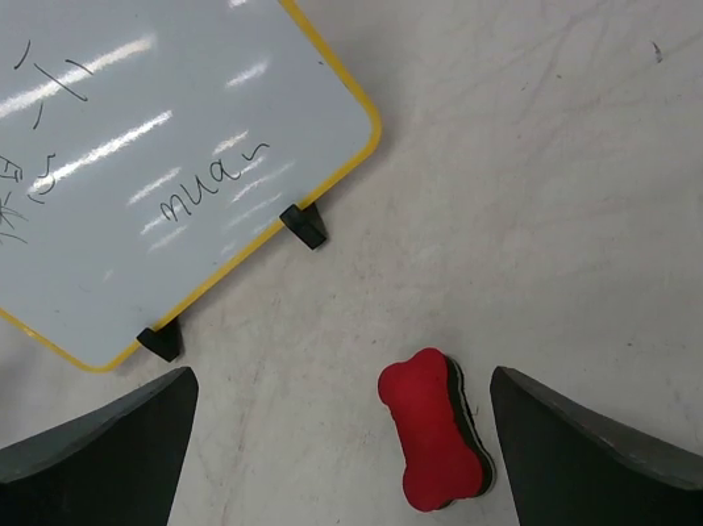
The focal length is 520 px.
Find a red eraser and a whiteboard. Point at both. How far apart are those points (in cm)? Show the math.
Red eraser: at (421, 388), depth: about 23.9 cm
Whiteboard: at (117, 145), depth: about 30.3 cm
Difference across the image: about 21.8 cm
Depth difference = 30.3 - 23.9 = 6.4 cm
Distance = sqrt(difference across the image^2 + depth difference^2) = sqrt(21.8^2 + 6.4^2) = 22.7 cm
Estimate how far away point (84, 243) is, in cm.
33.8
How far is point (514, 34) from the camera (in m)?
0.29
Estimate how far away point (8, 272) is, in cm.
35.0
